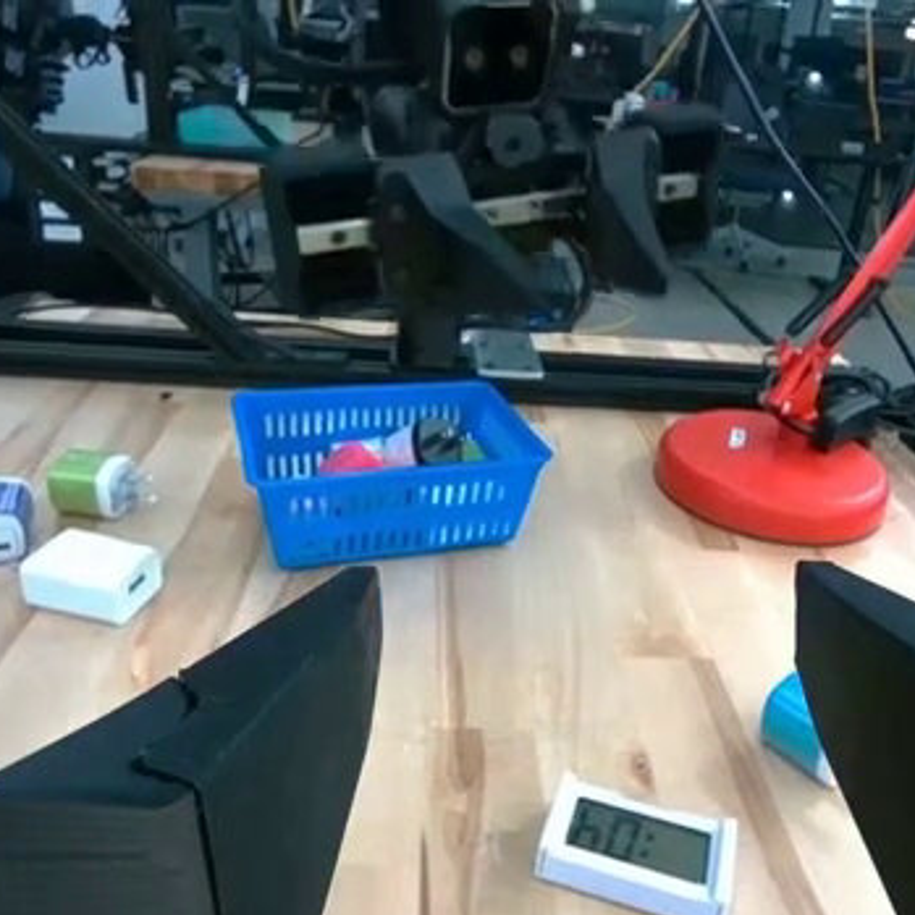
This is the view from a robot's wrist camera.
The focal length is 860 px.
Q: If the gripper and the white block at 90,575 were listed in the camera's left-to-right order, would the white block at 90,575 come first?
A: yes
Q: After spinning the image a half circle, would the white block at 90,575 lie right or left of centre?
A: right
